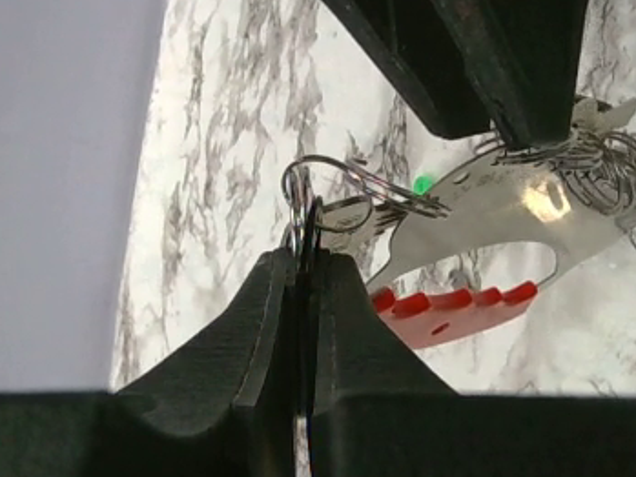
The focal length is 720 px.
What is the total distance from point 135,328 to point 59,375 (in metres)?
0.097

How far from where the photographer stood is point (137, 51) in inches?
27.13

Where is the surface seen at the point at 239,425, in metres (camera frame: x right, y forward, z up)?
(-0.007, 0.068, -0.017)

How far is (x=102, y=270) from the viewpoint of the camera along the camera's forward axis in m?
0.729

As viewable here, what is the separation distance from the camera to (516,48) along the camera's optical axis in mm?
123

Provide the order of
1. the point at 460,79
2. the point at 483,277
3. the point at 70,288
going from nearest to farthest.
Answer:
the point at 460,79 → the point at 483,277 → the point at 70,288

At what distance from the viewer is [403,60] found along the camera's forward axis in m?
0.144

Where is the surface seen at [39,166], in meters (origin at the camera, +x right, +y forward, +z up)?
(-0.255, 0.658, 0.067)

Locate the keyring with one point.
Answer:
[332, 213]

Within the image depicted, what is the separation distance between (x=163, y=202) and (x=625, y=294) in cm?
44.4

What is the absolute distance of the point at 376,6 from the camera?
0.452ft

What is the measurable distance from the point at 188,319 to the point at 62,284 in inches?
6.03

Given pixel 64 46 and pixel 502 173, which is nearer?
pixel 502 173

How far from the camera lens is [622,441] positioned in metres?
0.033

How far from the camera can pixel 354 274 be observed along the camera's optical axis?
13.0cm

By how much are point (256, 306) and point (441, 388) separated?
0.039m

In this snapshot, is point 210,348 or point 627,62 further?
point 627,62

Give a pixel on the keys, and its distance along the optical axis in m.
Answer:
(600,172), 0.167 m

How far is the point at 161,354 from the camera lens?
670 mm
